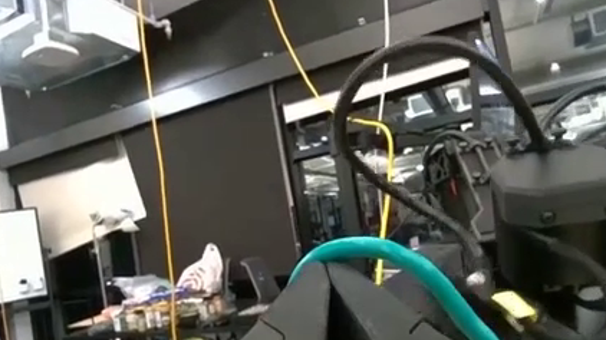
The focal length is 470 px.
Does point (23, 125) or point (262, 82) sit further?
point (23, 125)

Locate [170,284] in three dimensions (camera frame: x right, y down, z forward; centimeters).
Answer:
(-77.6, 67.0, 262.4)

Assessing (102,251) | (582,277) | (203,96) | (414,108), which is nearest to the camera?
(582,277)

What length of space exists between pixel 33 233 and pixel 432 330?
464.0 cm

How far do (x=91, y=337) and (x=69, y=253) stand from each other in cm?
215.5

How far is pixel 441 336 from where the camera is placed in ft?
0.22

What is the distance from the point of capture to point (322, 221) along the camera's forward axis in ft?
12.17

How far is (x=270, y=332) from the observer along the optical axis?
0.07 meters

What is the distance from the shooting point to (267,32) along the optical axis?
3688mm

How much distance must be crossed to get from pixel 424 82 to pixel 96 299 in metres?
3.43

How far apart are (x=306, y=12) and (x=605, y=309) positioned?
3.60m

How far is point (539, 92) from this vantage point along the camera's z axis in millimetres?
3463

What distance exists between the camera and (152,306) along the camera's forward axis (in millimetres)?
2273

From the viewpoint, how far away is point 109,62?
3793 mm

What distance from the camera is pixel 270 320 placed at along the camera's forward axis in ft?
0.24

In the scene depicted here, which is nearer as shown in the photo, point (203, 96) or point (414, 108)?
point (414, 108)

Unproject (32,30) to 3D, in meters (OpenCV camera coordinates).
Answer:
(-1.844, -0.947, 3.118)

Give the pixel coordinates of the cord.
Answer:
(441,287)
